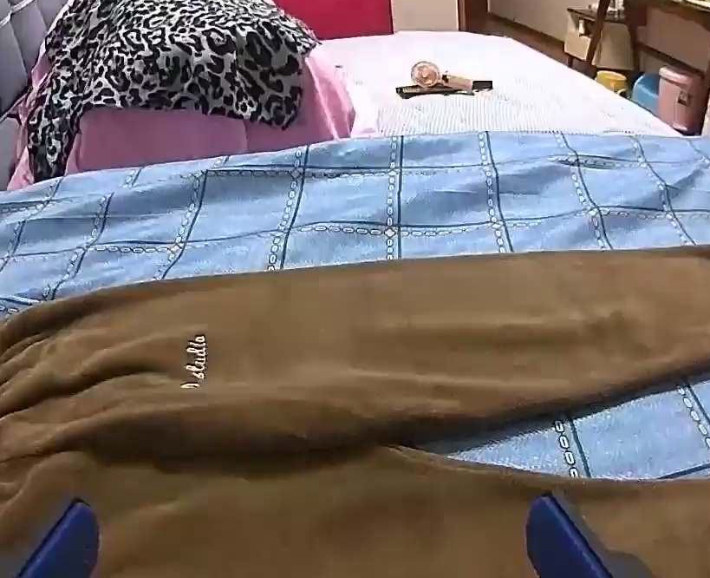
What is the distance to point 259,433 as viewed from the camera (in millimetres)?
357

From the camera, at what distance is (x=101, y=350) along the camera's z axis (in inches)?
17.78

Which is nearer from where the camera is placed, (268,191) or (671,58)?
(268,191)

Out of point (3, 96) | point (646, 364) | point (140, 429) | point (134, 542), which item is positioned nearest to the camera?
point (134, 542)

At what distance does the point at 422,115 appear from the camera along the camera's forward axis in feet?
4.745

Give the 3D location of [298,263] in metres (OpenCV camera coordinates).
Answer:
(-0.061, -0.028, 0.580)

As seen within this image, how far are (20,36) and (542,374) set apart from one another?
174.0cm

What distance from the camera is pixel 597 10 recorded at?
2.861 meters

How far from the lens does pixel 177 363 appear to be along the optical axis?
44.2cm

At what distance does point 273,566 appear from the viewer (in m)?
0.288

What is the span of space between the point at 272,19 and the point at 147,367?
0.965m

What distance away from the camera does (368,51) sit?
7.323ft

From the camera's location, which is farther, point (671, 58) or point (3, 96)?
point (671, 58)

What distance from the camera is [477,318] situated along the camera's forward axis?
18.64 inches

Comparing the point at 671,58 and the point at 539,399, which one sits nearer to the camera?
the point at 539,399

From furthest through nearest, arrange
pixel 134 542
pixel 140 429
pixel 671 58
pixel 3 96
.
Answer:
pixel 671 58 > pixel 3 96 > pixel 140 429 > pixel 134 542

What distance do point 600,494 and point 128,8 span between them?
1389 mm

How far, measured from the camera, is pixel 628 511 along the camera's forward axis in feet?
0.995

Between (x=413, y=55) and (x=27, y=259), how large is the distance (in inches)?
73.87

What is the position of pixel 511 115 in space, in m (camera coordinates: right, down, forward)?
(0.445, -0.497, 1.428)

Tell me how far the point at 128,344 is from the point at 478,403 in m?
0.306

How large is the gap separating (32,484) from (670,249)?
0.673 meters

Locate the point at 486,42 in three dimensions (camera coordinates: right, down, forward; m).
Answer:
(0.640, -1.185, 2.327)
